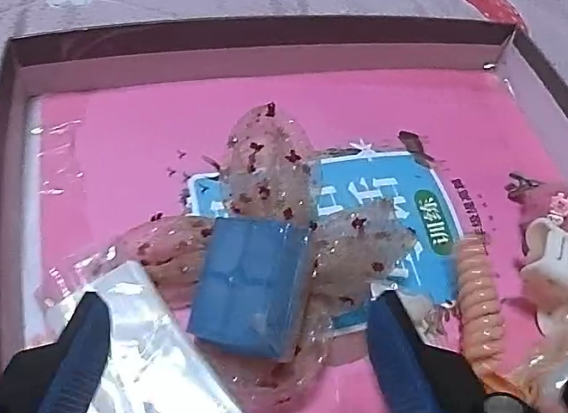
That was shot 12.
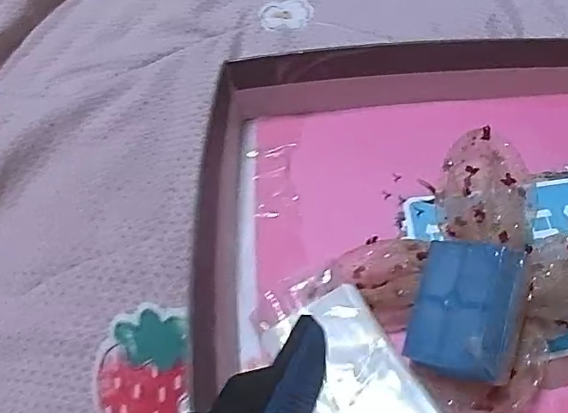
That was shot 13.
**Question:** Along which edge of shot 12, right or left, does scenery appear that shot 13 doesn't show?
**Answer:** right

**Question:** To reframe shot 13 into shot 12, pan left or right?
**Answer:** right

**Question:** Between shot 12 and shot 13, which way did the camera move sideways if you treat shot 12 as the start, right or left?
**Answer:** left

